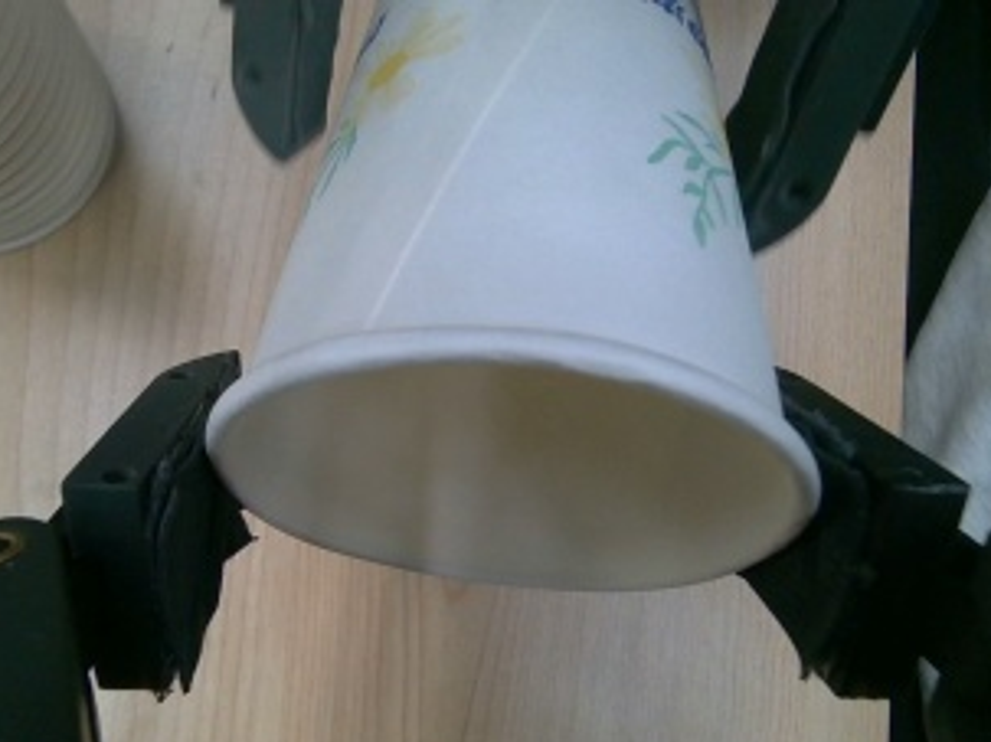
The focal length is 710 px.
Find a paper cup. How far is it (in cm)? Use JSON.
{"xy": [528, 197], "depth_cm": 6.3}
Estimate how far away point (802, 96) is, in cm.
8.9
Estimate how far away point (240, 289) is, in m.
0.191
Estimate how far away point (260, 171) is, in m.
0.194
